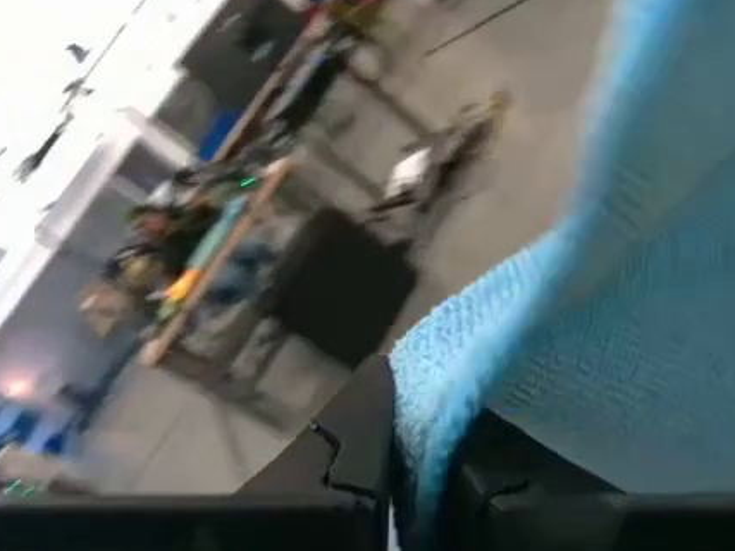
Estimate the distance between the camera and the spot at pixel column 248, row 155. ~322 centimetres
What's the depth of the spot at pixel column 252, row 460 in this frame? ~301 centimetres
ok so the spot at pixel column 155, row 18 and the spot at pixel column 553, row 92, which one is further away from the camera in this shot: the spot at pixel column 155, row 18
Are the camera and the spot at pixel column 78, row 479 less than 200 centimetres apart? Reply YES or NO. NO
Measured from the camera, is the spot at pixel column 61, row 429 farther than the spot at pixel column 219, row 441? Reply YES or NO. YES
